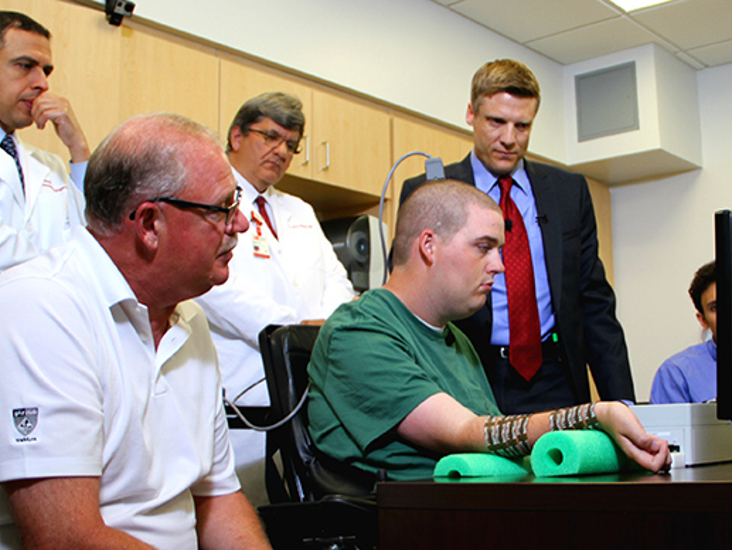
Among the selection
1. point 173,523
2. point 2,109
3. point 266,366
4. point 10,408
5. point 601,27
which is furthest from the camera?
point 601,27

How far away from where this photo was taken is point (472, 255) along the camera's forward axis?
5.84ft

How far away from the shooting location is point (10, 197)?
2.10m

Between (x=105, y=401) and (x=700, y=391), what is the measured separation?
210 centimetres

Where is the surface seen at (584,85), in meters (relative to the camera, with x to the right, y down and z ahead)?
(1.37, -1.19, 5.39)

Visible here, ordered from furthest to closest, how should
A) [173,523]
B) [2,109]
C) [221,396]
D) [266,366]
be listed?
[2,109] → [266,366] → [221,396] → [173,523]

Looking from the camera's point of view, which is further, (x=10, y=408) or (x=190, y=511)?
(x=190, y=511)

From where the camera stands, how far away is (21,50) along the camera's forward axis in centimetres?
218

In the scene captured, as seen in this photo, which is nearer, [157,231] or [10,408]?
[10,408]

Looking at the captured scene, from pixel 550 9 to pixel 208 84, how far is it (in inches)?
84.8

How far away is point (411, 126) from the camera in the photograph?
14.4 feet

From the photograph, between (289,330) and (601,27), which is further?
(601,27)

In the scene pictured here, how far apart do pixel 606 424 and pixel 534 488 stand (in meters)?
0.23

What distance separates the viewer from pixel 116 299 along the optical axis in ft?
3.70

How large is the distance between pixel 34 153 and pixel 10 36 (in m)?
0.31

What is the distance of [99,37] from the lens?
3.07 m

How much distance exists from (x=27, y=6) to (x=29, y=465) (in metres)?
2.38

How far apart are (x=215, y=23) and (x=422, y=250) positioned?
208 cm

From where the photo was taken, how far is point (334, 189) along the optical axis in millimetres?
3940

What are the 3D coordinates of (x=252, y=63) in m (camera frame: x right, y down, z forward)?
(-0.49, -0.91, 3.65)

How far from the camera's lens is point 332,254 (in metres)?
3.02

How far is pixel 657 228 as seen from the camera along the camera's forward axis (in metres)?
5.63

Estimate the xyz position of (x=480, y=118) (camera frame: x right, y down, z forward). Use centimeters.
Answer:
(31, -43, 234)
